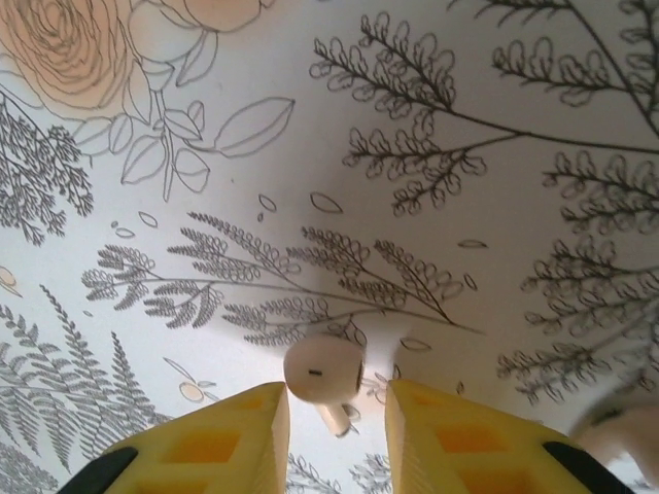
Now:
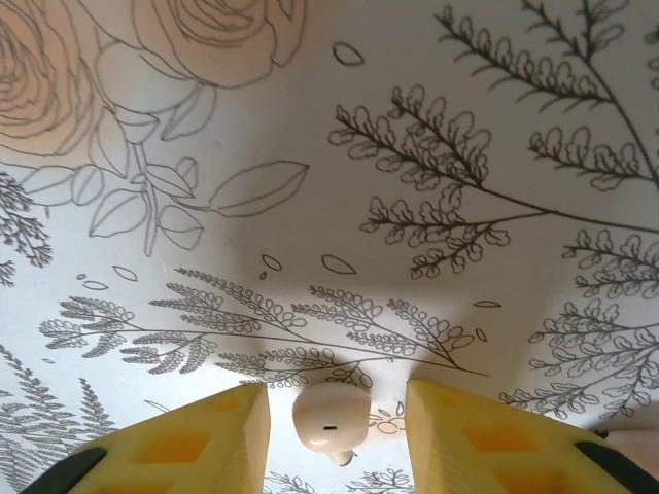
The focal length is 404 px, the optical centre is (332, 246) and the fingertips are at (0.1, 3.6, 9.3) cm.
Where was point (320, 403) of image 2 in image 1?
[313, 355]
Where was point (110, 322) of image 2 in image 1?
[136, 271]
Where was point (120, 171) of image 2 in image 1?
[145, 118]
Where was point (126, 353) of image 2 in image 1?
[148, 305]
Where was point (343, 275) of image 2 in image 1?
[331, 214]
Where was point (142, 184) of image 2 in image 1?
[162, 130]
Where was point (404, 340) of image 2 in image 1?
[393, 288]
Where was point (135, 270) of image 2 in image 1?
[155, 215]
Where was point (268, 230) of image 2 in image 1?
[263, 168]
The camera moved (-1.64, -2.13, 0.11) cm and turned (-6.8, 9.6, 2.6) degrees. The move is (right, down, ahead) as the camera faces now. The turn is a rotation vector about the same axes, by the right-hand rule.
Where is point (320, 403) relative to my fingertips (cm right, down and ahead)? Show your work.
Same point in image 1: (313, 355)
Lens distortion: small
Without the rotation = (313, 355) rotated by (6.8, -9.6, -2.6) degrees = (249, 309)
Shift in y = 309 − 403 = -94 px
Pixels from centre = 309 − 246 = 63 px
Depth = (focal length × move down − pixels from centre × move ahead) ÷ shift = (404 × (-2.13) − 63 × 0.11) ÷ (-94) = (-860.52 − 6.93) ÷ (-94) = -867.45 ÷ (-94) = 9.2 cm
Right of the camera = (x − centre x) × depth ÷ focal length = (320 − 332) × 9.2 ÷ 404 = -0.3 cm
Down from the camera = (y − centre y) × depth ÷ focal length = (403 − 246) × 9.2 ÷ 404 = 3.6 cm
Offset = (right, down, depth) − fingertips = (-0.3, 3.6, 9.2) − (0.1, 3.6, 9.3) = (-0.4, 0.0, -0.1) cm
If I closed now, would that point be between the fingertips? yes
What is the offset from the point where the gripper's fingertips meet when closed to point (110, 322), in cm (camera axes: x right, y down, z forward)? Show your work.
Same point in image 1: (136, 271)
Lens distortion: small
Without the rotation = (136, 271) rotated by (6.8, -9.6, -2.6) degrees = (45, 234)
Shift in y = 234 − 322 = -88 px
Pixels from centre = 234 − 246 = -12 px
Depth = (focal length × move down − pixels from centre × move ahead) ÷ shift = (404 × (-2.13) − (-12) × 0.11) ÷ (-88) = (-860.52 − (-1.32)) ÷ (-88) = -859.2 ÷ (-88) = 9.8 cm
Right of the camera = (x − centre x) × depth ÷ focal length = (110 − 332) × 9.8 ÷ 404 = -5.4 cm
Down from the camera = (y − centre y) × depth ÷ focal length = (322 − 246) × 9.8 ÷ 404 = 1.8 cm
Offset = (right, down, depth) − fingertips = (-5.4, 1.8, 9.8) − (0.1, 3.6, 9.3) = (-5.5, -1.8, 0.5) cm
If I closed now, would that point be between the fingertips? no
